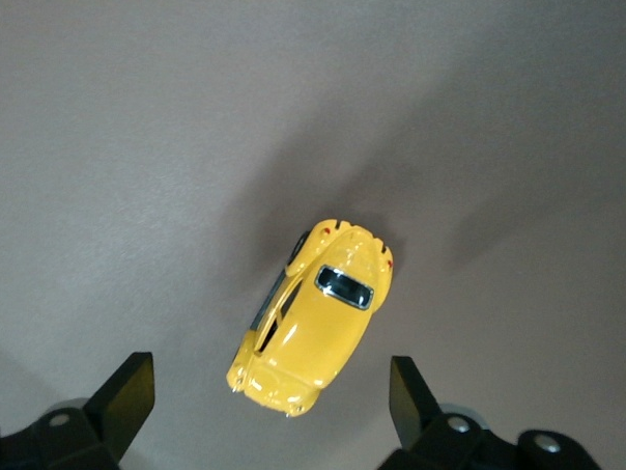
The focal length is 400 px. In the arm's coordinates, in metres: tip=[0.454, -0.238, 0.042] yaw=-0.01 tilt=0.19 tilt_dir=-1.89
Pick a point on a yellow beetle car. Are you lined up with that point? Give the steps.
Yellow beetle car: at (314, 322)
Spot straight below the gripper: (277, 353)
Gap right in the image: about 0.018 m
Gap up in the image: about 0.017 m
Image right, in the arm's axes = (cos(yaw), sin(yaw)) = (cos(-0.01), sin(-0.01)) = (1.000, -0.010)
Image up, in the arm's axes = (-sin(yaw), cos(yaw)) = (0.010, 1.000)
Move = gap right * image right + gap up * image up = 0.018 * (1.000, -0.010) + 0.017 * (0.010, 1.000) = (0.018, 0.017) m
Goal = tip + move = (0.454, -0.238) + (0.018, 0.017) = (0.472, -0.221) m
Distance to move = sqrt(0.018^2 + 0.017^2) = 0.025 m
Lined up (within 0.02 m)? 0.025 >= 0.02, so no
